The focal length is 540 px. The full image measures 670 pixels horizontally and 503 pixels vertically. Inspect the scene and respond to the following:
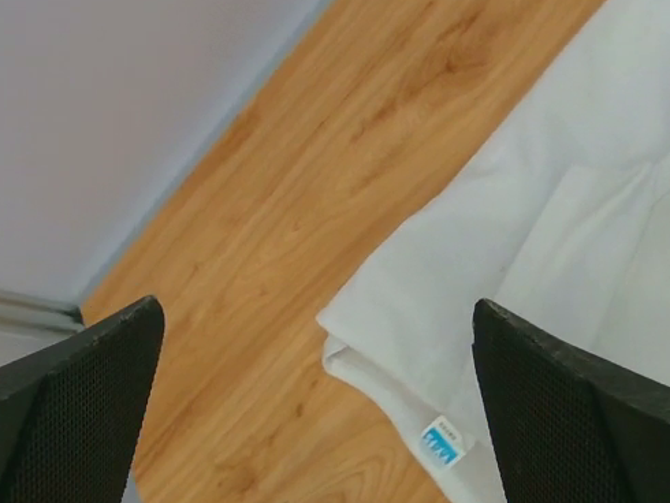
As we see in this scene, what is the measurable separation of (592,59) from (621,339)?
6.64 inches

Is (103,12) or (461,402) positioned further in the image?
(103,12)

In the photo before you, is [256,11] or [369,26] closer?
[369,26]

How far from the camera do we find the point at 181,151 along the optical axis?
0.542m

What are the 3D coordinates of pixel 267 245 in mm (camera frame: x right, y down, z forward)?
(-56, -5, 440)

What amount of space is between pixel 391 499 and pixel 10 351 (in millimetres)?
418

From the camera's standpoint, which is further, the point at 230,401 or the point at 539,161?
the point at 230,401

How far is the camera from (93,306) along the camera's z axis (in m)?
0.555

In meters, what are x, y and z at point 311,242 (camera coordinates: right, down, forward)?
(-0.019, -0.007, 0.415)

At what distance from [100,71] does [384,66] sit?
24.0 centimetres

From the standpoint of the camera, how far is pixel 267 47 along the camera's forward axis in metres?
0.509

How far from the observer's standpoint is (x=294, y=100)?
468 mm

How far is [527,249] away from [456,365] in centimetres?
8.1

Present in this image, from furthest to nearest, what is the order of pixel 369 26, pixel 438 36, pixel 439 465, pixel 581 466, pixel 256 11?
pixel 256 11, pixel 369 26, pixel 438 36, pixel 439 465, pixel 581 466

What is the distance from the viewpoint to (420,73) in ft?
1.310

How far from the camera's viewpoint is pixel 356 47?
0.443m

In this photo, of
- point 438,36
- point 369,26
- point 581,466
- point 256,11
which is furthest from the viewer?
point 256,11

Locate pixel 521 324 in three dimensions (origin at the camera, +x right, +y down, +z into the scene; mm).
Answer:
(44, 17, 128)

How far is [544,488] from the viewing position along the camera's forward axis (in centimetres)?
10.4

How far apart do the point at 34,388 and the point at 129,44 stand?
16.78 inches

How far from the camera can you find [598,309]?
29.0 centimetres

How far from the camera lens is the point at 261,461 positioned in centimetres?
38.6

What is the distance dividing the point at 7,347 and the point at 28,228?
0.125 metres
